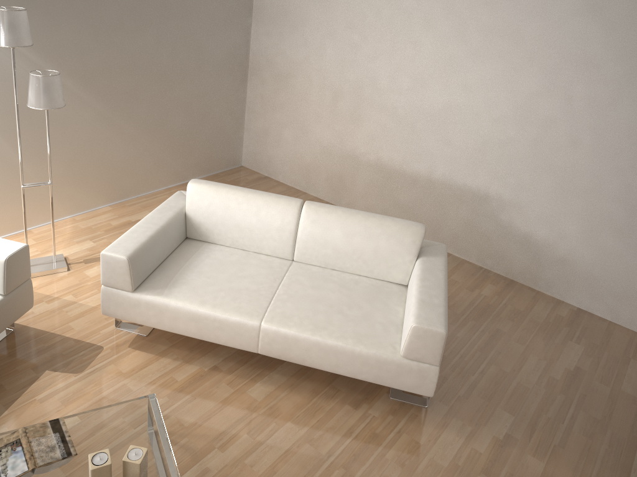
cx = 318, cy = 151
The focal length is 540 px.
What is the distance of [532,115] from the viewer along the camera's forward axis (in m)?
3.79

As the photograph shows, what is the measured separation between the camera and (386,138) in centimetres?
455

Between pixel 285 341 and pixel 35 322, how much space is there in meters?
1.49

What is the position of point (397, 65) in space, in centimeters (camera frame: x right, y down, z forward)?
(63, -69, 435)

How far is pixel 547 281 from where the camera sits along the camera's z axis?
3960mm

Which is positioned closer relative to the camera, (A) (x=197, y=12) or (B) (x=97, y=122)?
(B) (x=97, y=122)

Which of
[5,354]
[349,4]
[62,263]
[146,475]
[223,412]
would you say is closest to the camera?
[146,475]

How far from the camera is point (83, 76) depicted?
13.1 ft

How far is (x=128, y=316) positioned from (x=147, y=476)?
3.31 feet

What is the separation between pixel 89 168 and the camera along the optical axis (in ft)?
14.0

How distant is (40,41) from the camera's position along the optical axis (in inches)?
145

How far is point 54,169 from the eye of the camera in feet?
13.2

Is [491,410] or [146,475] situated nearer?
[146,475]

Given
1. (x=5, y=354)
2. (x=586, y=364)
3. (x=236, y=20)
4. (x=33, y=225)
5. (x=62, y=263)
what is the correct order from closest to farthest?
1. (x=5, y=354)
2. (x=586, y=364)
3. (x=62, y=263)
4. (x=33, y=225)
5. (x=236, y=20)

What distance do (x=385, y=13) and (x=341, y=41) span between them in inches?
19.2

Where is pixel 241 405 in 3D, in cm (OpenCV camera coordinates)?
(-38, 125, 268)

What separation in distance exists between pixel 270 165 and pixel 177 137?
996 millimetres

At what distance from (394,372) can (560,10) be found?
2505mm

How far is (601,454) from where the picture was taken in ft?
8.68

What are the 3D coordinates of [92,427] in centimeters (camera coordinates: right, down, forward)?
(-90, 110, 217)

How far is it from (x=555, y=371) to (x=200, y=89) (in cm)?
354

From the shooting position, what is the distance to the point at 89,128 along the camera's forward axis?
416cm

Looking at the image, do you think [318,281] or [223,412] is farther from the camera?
[318,281]
